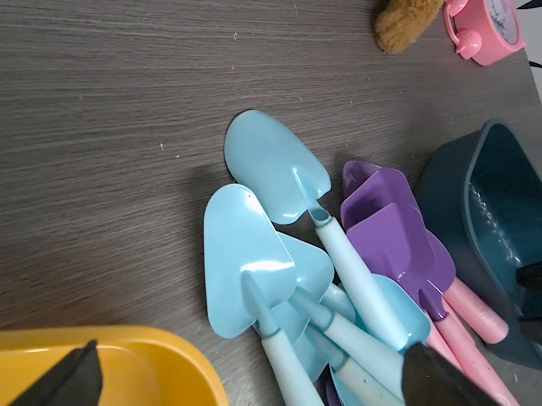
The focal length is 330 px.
Going 0.053 meters along the direction the fingers point: short of the blue shovel at column 248, row 262 still? Yes.
Fingertips to the pale handle at column 362, row 289: how far? Round it. Reply in plain English. Measured from the fingertips, the pale handle at column 362, row 289 is 0.17 meters away.
Gripper aimed at the blue shovel at column 248, row 262, within 0.04 meters? No.
